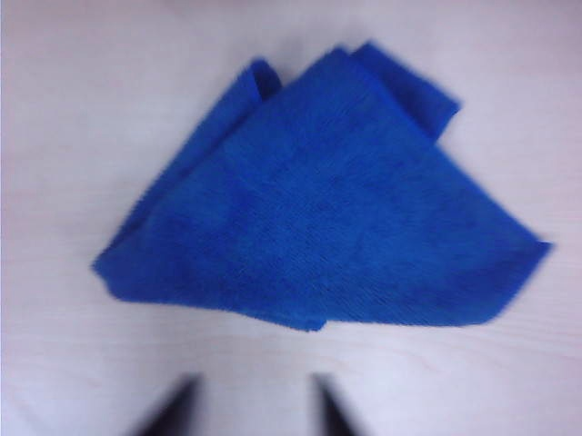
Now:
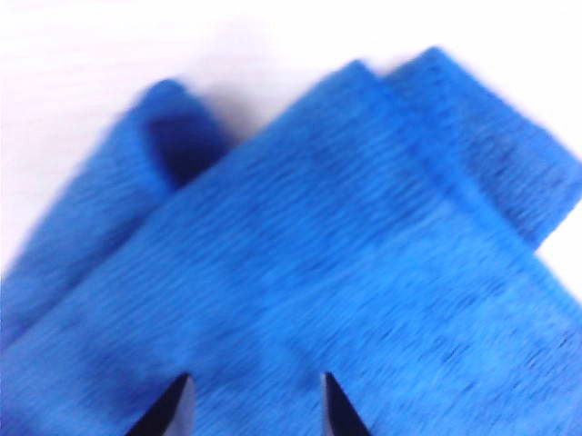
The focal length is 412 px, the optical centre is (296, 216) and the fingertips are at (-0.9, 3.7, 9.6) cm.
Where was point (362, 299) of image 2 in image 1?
[348, 158]
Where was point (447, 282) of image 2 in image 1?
[388, 152]
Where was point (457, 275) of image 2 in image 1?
[392, 148]
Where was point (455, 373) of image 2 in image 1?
[399, 208]
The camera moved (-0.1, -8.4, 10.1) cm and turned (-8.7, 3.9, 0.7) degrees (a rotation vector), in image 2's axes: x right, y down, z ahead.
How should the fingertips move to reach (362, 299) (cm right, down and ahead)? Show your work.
Same point in image 1: (348, 158)
Lens distortion: small
With the camera's turn undone = (348, 158) rotated by (8.7, -3.9, -0.7) degrees = (320, 92)
Shift in y = 92 − 299 = -207 px
Pixels from centre = 92 − 216 = -124 px
Depth = (focal length × move down − pixels from centre × move ahead) ÷ shift = (412 × (-8.4) − (-124) × 10.1) ÷ (-207) = (-3460.8 − (-1252.4)) ÷ (-207) = -2208.4 ÷ (-207) = 10.7 cm
Right of the camera = (x − centre x) × depth ÷ focal length = (362 − 296) × 10.7 ÷ 412 = 1.7 cm
Down from the camera = (y − centre y) × depth ÷ focal length = (299 − 216) × 10.7 ÷ 412 = 2.2 cm
Offset = (right, down, depth) − fingertips = (1.7, 2.2, 10.7) − (-0.9, 3.7, 9.6) = (2.6, -1.5, 1.1) cm
Between the fingers? no
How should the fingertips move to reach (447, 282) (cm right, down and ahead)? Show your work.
Same point in image 1: (388, 152)
Lens distortion: small
With the camera's turn undone = (388, 152) rotated by (8.7, -3.9, -0.7) degrees = (360, 86)
Shift in y = 86 − 282 = -196 px
Pixels from centre = 86 − 216 = -130 px
Depth = (focal length × move down − pixels from centre × move ahead) ÷ shift = (412 × (-8.4) − (-130) × 10.1) ÷ (-196) = (-3460.8 − (-1313)) ÷ (-196) = -2147.8 ÷ (-196) = 11.0 cm
Right of the camera = (x − centre x) × depth ÷ focal length = (447 − 296) × 11.0 ÷ 412 = 4.0 cm
Down from the camera = (y − centre y) × depth ÷ focal length = (282 − 216) × 11.0 ÷ 412 = 1.8 cm
Offset = (right, down, depth) − fingertips = (4.0, 1.8, 11.0) − (-0.9, 3.7, 9.6) = (4.9, -1.9, 1.4) cm
Between the fingers? no
